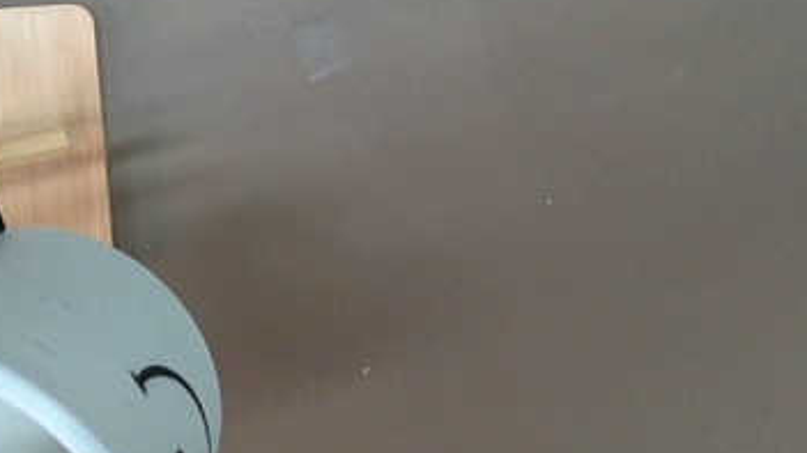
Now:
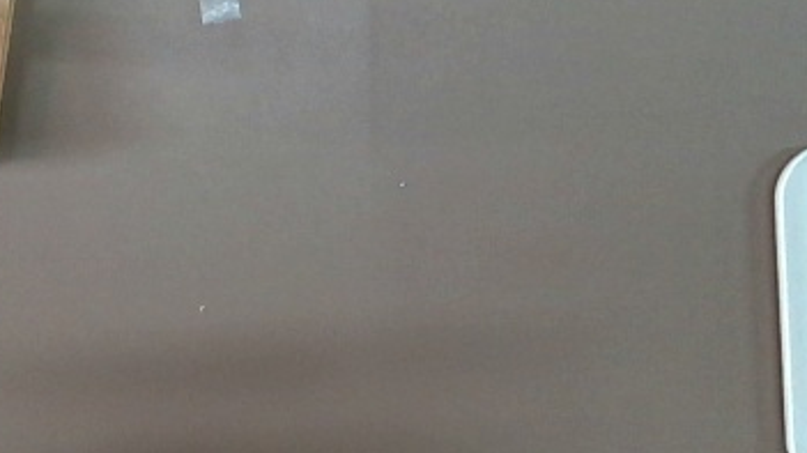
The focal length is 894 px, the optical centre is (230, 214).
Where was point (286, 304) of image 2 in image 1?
[453, 349]
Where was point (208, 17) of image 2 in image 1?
[314, 72]
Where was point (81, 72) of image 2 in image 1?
[191, 159]
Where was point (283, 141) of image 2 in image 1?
[419, 184]
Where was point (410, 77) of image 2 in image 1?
[539, 88]
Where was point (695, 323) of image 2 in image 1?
out of view
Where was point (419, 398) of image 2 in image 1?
[606, 412]
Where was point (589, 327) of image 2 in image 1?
[768, 304]
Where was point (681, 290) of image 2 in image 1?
out of view
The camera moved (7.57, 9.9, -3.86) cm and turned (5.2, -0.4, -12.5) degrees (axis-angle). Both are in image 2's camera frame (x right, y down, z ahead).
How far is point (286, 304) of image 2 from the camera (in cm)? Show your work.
Same point in image 1: (453, 349)
Lens distortion: small
Corrected for the turn = (453, 349) rotated by (-5.2, 0.4, 12.5) degrees = (420, 480)
Parallax in y = 480 − 304 = 176 px
Pixels from centre = 480 − 214 = 266 px
Depth = (focal length × move down − pixels from centre × move ahead) ÷ parallax = (894 × 9.9 − 266 × (-3.86)) ÷ 176 = (8850.6 − (-1026.76)) ÷ 176 = 9877.36 ÷ 176 = 56.1 cm
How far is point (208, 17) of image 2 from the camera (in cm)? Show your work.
Same point in image 1: (314, 72)
Lens distortion: small
Corrected for the turn = (314, 72) rotated by (-5.2, 0.4, 12.5) degrees = (339, 175)
Parallax in y = 175 − 17 = 158 px
Pixels from centre = 175 − 214 = -39 px
Depth = (focal length × move down − pixels from centre × move ahead) ÷ parallax = (894 × 9.9 − (-39) × (-3.86)) ÷ 158 = (8850.6 − 150.54) ÷ 158 = 8700.06 ÷ 158 = 55.1 cm
